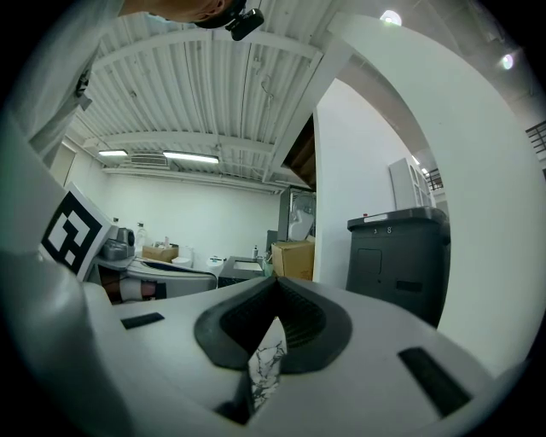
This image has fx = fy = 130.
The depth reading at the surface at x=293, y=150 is 7.7 feet.
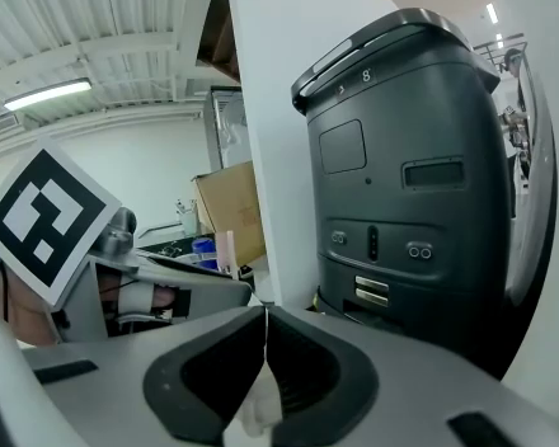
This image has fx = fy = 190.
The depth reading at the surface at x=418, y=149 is 1.1 feet.
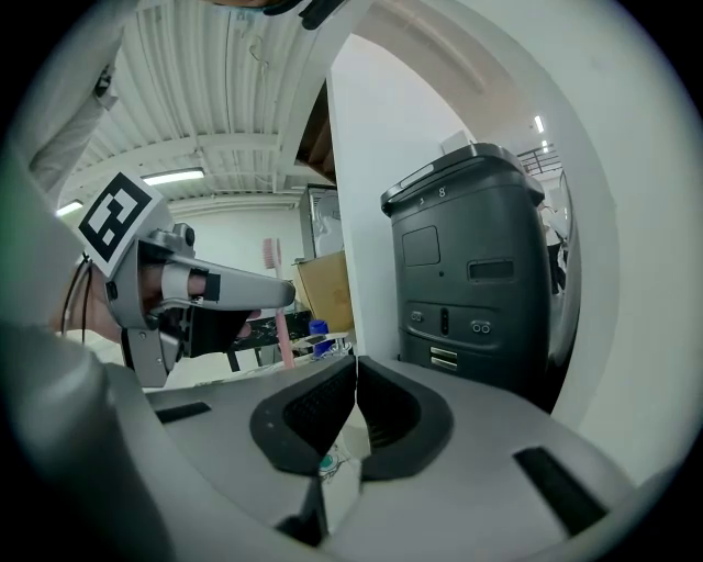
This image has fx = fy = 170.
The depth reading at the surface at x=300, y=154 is 6.7 feet.
